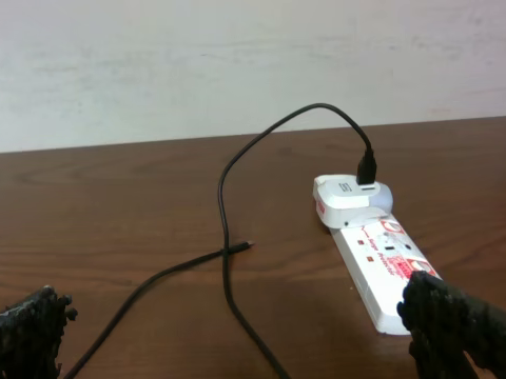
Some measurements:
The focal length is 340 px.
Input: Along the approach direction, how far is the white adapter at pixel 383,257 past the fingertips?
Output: 17.2 centimetres.
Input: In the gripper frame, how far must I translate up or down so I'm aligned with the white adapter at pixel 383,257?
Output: Down 10.5 centimetres.
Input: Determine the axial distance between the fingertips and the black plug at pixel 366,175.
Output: 24.1 centimetres.
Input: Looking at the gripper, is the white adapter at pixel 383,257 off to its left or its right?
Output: Right.
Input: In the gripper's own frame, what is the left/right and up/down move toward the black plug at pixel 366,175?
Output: Right 14.2 centimetres, then down 5.7 centimetres.
